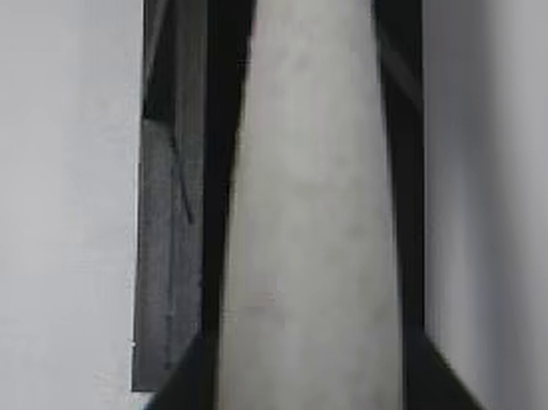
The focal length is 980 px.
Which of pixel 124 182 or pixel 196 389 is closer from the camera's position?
pixel 196 389

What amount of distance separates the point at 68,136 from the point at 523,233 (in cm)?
12.7

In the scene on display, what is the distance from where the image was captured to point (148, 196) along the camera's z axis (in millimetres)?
267

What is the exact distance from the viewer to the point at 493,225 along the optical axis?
26.1cm

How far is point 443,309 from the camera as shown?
0.851 ft

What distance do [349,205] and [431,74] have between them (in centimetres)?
17.6

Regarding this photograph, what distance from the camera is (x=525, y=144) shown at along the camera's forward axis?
26.3 cm

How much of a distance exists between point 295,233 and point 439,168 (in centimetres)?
17.3

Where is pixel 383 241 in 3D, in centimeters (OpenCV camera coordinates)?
(1.1, 0.4, 10.1)

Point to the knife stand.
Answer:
(170, 64)

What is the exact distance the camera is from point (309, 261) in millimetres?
95

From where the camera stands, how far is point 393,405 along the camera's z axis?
9.5cm

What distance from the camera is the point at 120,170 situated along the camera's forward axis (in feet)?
0.89

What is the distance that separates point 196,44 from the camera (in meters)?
0.15

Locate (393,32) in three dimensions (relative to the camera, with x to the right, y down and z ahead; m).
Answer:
(0.033, -0.047, 0.266)

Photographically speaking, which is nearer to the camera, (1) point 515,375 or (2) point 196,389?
(2) point 196,389

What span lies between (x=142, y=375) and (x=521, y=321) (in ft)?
0.33
